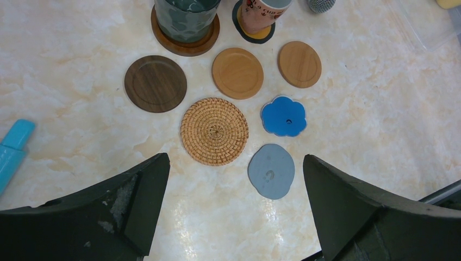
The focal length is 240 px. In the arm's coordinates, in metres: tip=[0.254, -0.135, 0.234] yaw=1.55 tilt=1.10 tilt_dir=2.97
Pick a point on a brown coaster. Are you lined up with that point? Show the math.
Brown coaster: pixel (156, 82)
Going straight down, the gripper lands at: (194, 171)
Gap right in the picture ≈ -0.063 m
Gap up in the picture ≈ 0.131 m
Picture right, in the arm's axes = (cos(yaw), sin(yaw)) = (cos(1.55), sin(1.55)) = (0.021, 1.000)
Picture up, in the arm's axes = (-sin(yaw), cos(yaw)) = (-1.000, 0.021)
Move = gap right × picture right + gap up × picture up = -0.063 × (0.021, 1.000) + 0.131 × (-1.000, 0.021) = (-0.132, -0.060) m
Goal = tip + move = (0.254, -0.135) + (-0.132, -0.060) = (0.122, -0.195) m
Length of the move = √((-0.132)² + (-0.060)²) = 0.145 m
Lined up (within 0.02 m)? 0.145 ≥ 0.02, so no
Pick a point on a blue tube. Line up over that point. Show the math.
Blue tube: pixel (13, 142)
Going straight down, the gripper lands at: (194, 171)
Gap right in the picture ≈ -0.217 m
Gap up in the picture ≈ 0.030 m
Picture right, in the arm's axes = (cos(yaw), sin(yaw)) = (cos(1.55), sin(1.55)) = (0.021, 1.000)
Picture up, in the arm's axes = (-sin(yaw), cos(yaw)) = (-1.000, 0.021)
Move = gap right × picture right + gap up × picture up = -0.217 × (0.021, 1.000) + 0.030 × (-1.000, 0.021) = (-0.035, -0.216) m
Goal = tip + move = (0.254, -0.135) + (-0.035, -0.216) = (0.219, -0.351) m
Length of the move = √((-0.035)² + (-0.216)²) = 0.219 m
Lined up before moving (within 0.02 m)? 0.219 ≥ 0.02, so no
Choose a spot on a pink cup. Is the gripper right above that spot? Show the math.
Pink cup: pixel (261, 12)
Going straight down, the gripper lands at: (194, 171)
Gap right in the picture ≈ 0.080 m
Gap up in the picture ≈ 0.229 m
Picture right, in the arm's axes = (cos(yaw), sin(yaw)) = (cos(1.55), sin(1.55)) = (0.021, 1.000)
Picture up, in the arm's axes = (-sin(yaw), cos(yaw)) = (-1.000, 0.021)
Move = gap right × picture right + gap up × picture up = 0.080 × (0.021, 1.000) + 0.229 × (-1.000, 0.021) = (-0.227, 0.085) m
Goal = tip + move = (0.254, -0.135) + (-0.227, 0.085) = (0.027, -0.050) m
Length of the move = √((-0.227)² + 0.085²) = 0.242 m
Lined up (within 0.02 m)? 0.242 ≥ 0.02, so no
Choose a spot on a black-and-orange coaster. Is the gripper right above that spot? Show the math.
Black-and-orange coaster: pixel (258, 38)
Going straight down, the gripper lands at: (194, 171)
Gap right in the picture ≈ 0.104 m
Gap up in the picture ≈ 0.236 m
Picture right, in the arm's axes = (cos(yaw), sin(yaw)) = (cos(1.55), sin(1.55)) = (0.021, 1.000)
Picture up, in the arm's axes = (-sin(yaw), cos(yaw)) = (-1.000, 0.021)
Move = gap right × picture right + gap up × picture up = 0.104 × (0.021, 1.000) + 0.236 × (-1.000, 0.021) = (-0.234, 0.109) m
Goal = tip + move = (0.254, -0.135) + (-0.234, 0.109) = (0.020, -0.026) m
Length of the move = √((-0.234)² + 0.109²) = 0.258 m
Lined up (within 0.02 m)? 0.258 ≥ 0.02, so no
